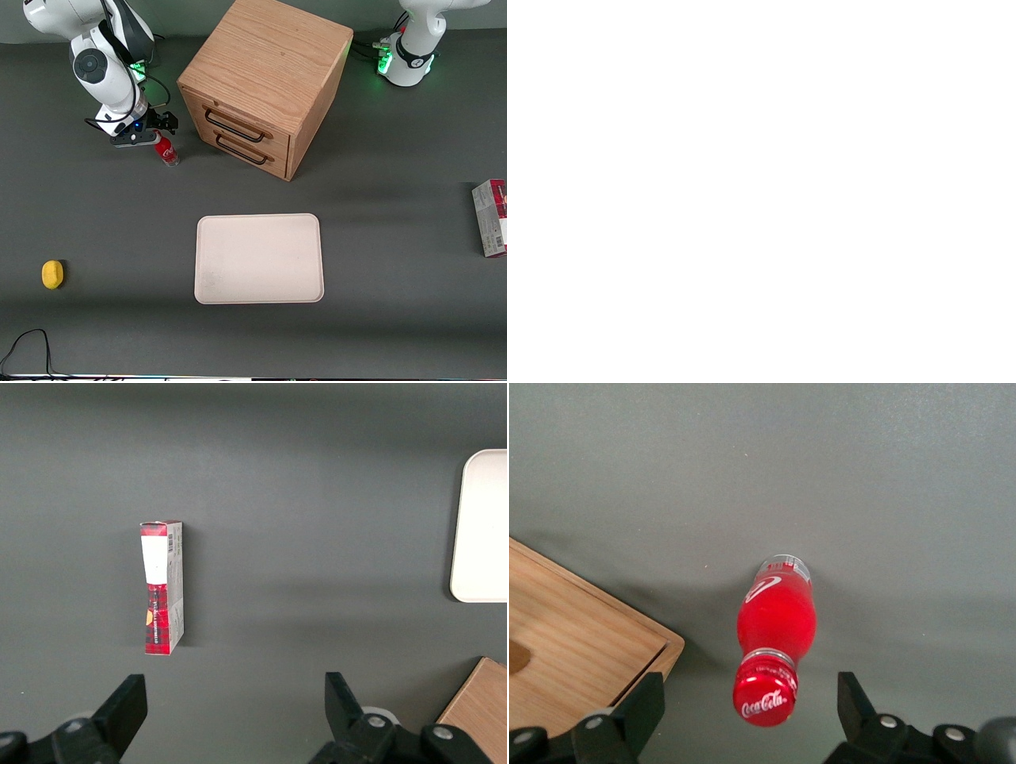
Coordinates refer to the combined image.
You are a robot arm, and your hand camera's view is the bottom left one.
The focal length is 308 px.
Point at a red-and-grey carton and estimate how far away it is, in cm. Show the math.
Location: (162, 586)
Opposite edges: (160, 522), (164, 654)
Apparent span = √((164 - 160)² + (654 - 522)²) = 132 px
Actual span ≈ 19.7 cm
Distance = focal length × actual span / apparent span = 308 × 19.7 / 132 = 46.0 cm
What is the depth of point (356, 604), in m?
0.55
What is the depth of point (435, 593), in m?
0.55
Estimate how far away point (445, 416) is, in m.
0.50
